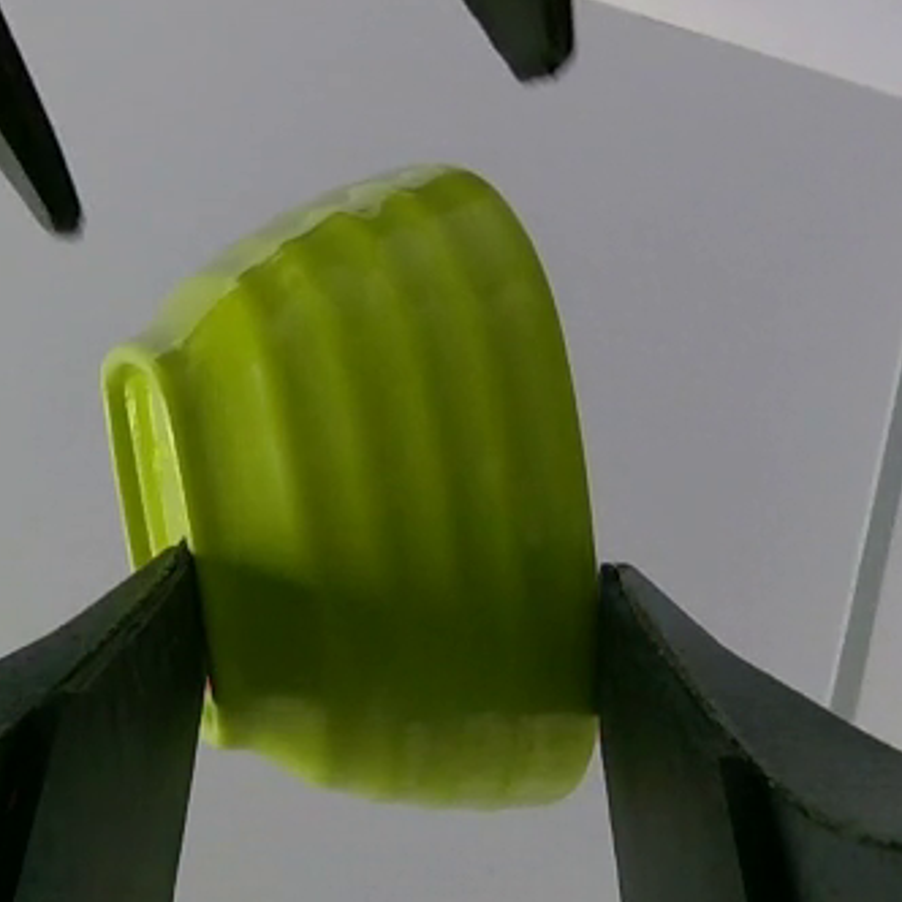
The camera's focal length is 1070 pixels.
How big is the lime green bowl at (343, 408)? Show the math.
Physical span: about 8.5 cm
Edges: (309, 207), (403, 800)
Span in pixels = sqrt((403 - 309)^2 + (800 - 207)^2) = 600 px
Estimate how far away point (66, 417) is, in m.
0.616
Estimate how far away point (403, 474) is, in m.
0.134
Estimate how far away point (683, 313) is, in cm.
65.9
